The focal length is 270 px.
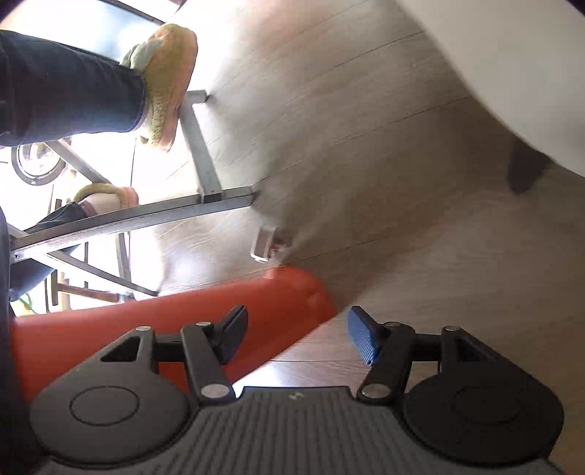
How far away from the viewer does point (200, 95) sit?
1.519 feet

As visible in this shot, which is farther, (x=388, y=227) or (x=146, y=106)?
(x=146, y=106)

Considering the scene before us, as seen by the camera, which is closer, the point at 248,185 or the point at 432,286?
the point at 432,286

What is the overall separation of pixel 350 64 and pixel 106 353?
390mm

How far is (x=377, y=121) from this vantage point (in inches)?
11.36

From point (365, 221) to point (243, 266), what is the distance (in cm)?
20.1

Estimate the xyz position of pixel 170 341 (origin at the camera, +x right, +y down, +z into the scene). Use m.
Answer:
(-0.044, 0.033, 0.083)

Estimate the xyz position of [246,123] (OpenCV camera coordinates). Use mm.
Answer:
(-82, -203, 411)

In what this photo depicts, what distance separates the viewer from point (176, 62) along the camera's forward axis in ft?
1.044

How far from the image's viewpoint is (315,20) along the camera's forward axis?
0.329 metres

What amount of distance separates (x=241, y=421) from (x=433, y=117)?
31.7 cm

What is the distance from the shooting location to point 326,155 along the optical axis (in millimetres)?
330

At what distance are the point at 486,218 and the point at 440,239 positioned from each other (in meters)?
0.056

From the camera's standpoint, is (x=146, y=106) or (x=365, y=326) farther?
(x=146, y=106)

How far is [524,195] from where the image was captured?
0.200 m

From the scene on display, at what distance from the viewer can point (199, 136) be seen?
363mm

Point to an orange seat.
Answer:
(175, 314)

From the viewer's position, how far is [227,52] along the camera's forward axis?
45.4cm
